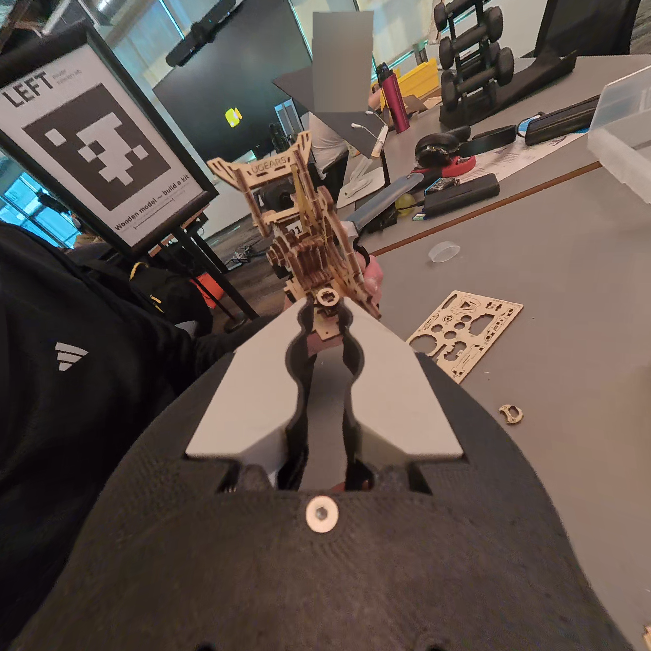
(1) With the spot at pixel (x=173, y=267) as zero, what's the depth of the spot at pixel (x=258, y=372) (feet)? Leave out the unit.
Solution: -6.7
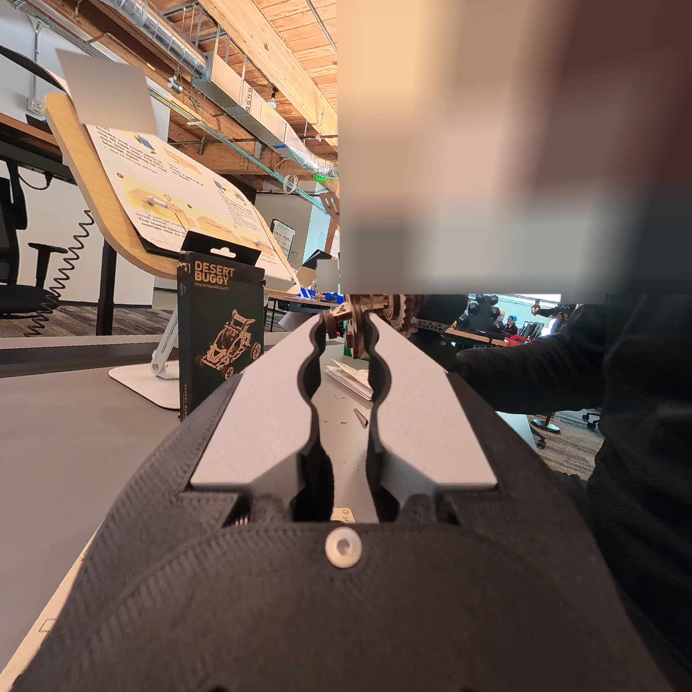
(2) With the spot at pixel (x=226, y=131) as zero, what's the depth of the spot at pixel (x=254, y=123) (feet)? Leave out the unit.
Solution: -4.6
